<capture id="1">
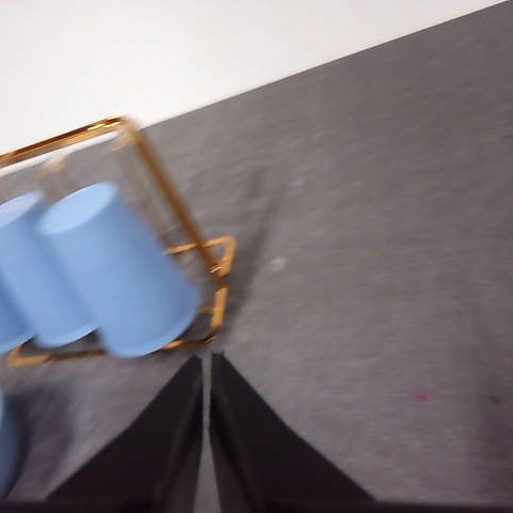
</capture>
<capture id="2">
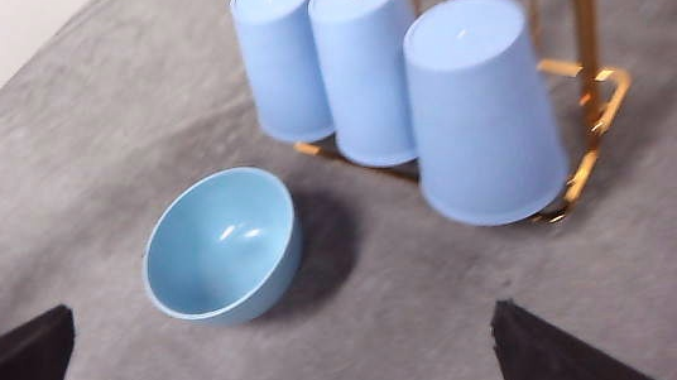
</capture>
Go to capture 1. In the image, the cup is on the left.
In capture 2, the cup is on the right.
